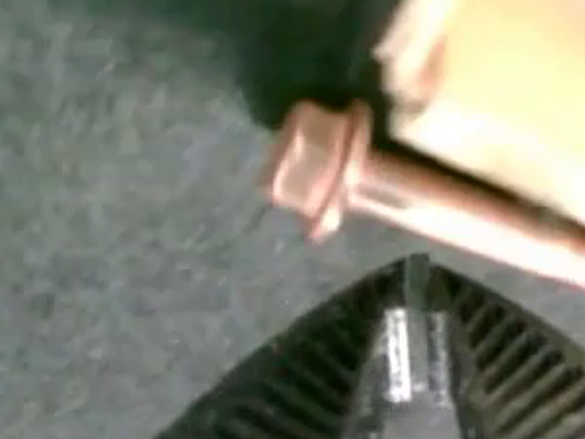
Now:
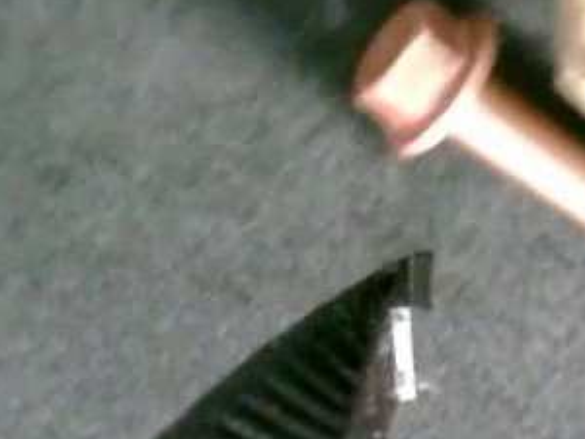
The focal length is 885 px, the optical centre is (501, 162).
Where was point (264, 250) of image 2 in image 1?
[243, 336]
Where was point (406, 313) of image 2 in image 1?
on the gripper
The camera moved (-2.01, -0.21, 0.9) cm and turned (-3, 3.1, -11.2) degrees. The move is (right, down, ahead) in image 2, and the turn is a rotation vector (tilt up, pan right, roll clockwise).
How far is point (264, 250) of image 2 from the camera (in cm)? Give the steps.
Same point in image 1: (243, 336)
Lens distortion: small
Without the rotation = (243, 336) rotated by (3, -3.1, 11.2) degrees = (168, 233)
Parallax in x = 168 − 264 = -96 px
Pixels from centre = 168 − 501 = -333 px
Depth = (focal length × move right − pixels from centre × move ahead) / parallax = (885 × (-2.01) − (-333) × 0.9) / (-96) = (-1778.85 − (-299.7)) / (-96) = -1479.15 / (-96) = 15.4 cm
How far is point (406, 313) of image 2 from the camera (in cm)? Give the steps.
Same point in image 1: it moves with the camera, so can't triangulate
Depth by eye ≈ 12.3 cm
